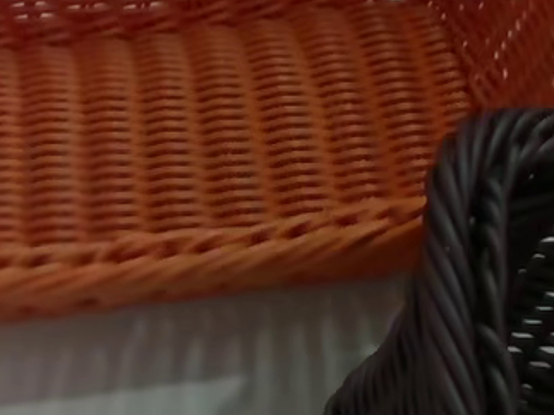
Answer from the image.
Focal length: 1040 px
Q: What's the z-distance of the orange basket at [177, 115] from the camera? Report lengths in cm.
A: 42.9 cm.
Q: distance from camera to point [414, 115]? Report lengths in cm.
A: It's 43.0 cm away.
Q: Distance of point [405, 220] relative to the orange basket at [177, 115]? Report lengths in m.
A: Close to 0.141 m.
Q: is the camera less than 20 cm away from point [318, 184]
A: no
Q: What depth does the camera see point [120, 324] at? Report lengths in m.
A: 0.376 m from the camera.
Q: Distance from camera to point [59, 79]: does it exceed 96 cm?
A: no
